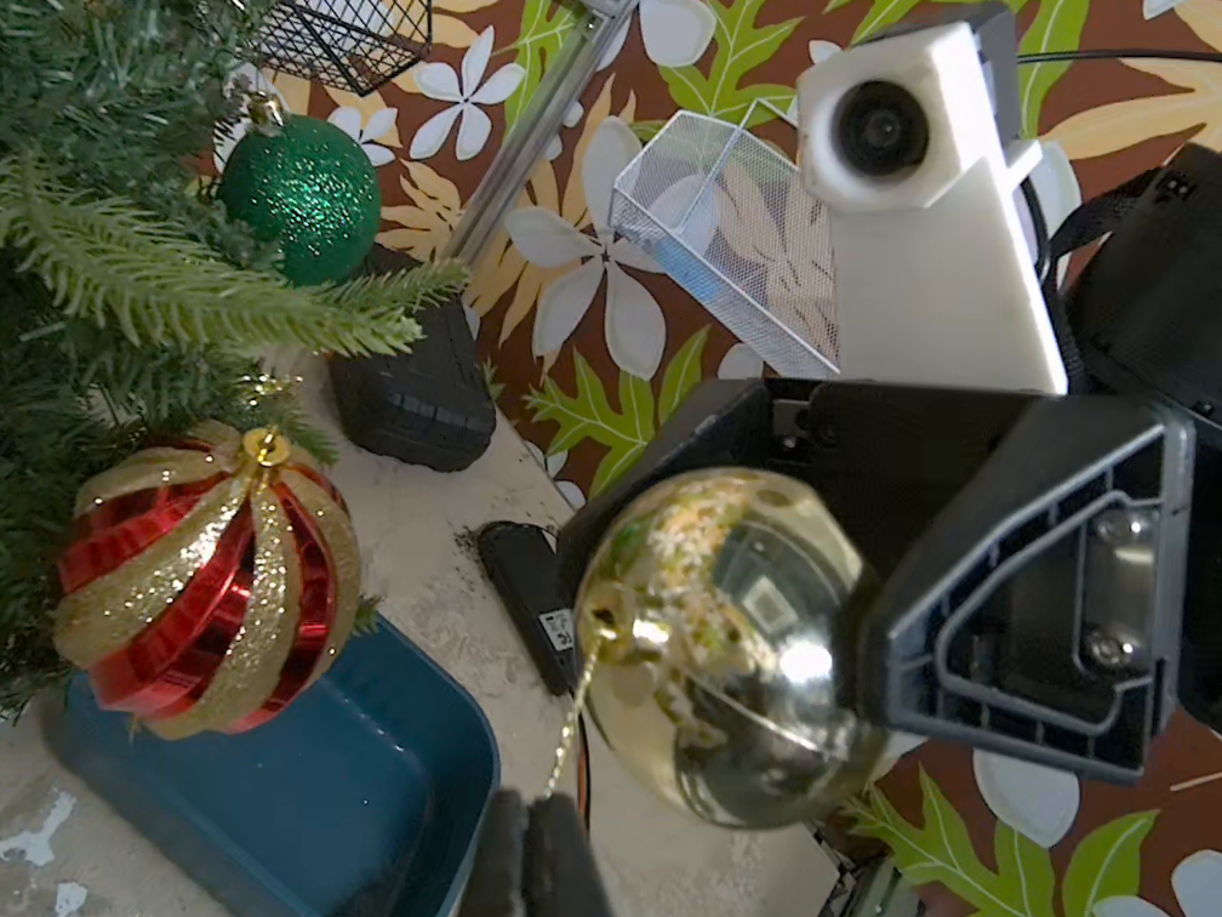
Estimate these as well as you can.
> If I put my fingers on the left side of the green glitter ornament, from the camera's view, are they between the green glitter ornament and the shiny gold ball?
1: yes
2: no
2
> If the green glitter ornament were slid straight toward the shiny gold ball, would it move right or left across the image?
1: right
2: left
1
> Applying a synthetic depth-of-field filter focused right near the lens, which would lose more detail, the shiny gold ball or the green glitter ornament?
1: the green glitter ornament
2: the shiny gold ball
1
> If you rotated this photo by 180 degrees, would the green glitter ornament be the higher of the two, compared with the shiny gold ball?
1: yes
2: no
2
